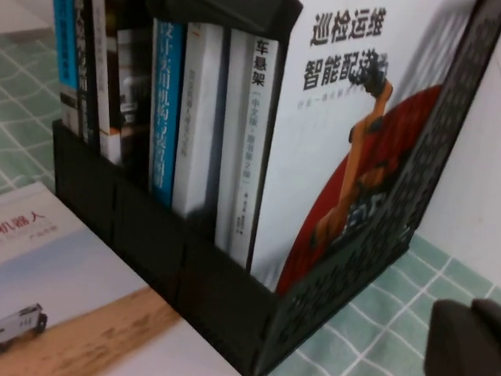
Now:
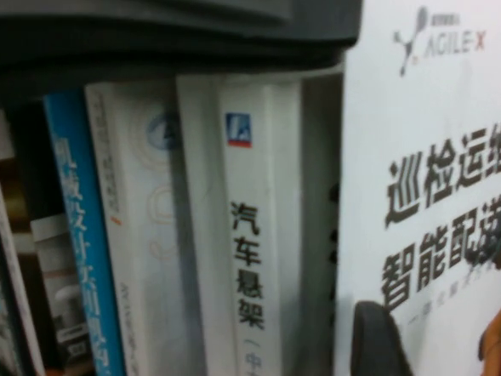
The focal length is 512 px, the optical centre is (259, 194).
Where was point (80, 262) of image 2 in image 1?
[163, 56]
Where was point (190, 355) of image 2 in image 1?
[217, 116]
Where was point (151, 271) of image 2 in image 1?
[209, 65]
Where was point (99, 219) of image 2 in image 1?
[181, 32]
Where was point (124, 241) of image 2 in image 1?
[199, 45]
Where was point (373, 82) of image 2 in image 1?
out of view
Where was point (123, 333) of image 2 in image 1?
[184, 99]
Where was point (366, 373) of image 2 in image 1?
on the gripper
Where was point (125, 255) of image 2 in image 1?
[197, 53]
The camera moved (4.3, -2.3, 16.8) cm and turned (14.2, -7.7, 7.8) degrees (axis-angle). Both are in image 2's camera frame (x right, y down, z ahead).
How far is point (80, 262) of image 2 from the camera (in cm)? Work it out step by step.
Match in image 1: (163, 56)
Lens distortion: small
Without the rotation = (163, 56) rotated by (-14.2, 7.7, -7.8) degrees = (226, 196)
Shift in x = 226 - 80 = 146 px
Pixels from centre = 226 - 259 = -33 px
Depth = (focal length * move right - pixels from centre * move ahead) / shift = (512 * 4.3 - (-33) * 16.8) / 146 = (2201.6 - (-554.4)) / 146 = 2756 / 146 = 18.9 cm
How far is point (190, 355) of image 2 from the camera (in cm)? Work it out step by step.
Match in image 1: (217, 116)
Lens distortion: small
Without the rotation = (217, 116) rotated by (-14.2, 7.7, -7.8) degrees = (285, 245)
Shift in y = 245 - 355 = -110 px
Pixels from centre = 245 - 194 = 51 px
Depth = (focal length * move down - pixels from centre * move ahead) / shift = (512 * (-2.3) - 51 * 16.8) / (-110) = (-1177.6 - 856.8) / (-110) = -2034.4 / (-110) = 18.5 cm
